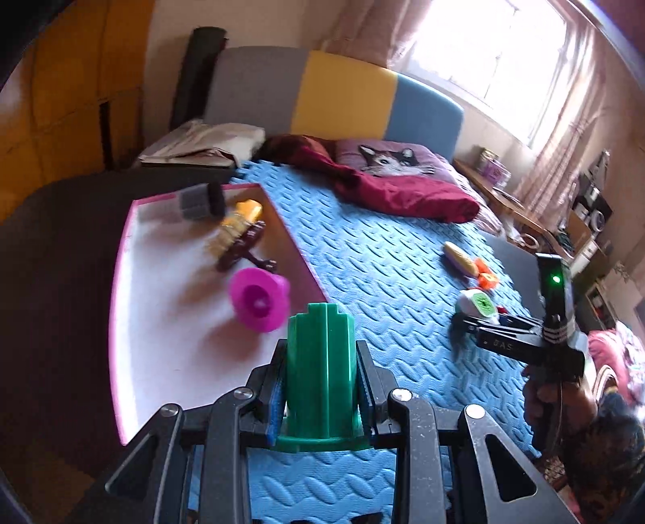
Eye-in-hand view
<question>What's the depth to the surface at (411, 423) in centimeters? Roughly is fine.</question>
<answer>6 cm</answer>
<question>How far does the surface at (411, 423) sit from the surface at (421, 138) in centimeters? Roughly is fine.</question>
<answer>114 cm</answer>
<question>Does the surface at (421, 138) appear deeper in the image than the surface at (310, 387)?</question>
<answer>yes</answer>
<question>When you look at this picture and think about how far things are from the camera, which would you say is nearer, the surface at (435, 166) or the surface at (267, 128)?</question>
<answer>the surface at (435, 166)</answer>
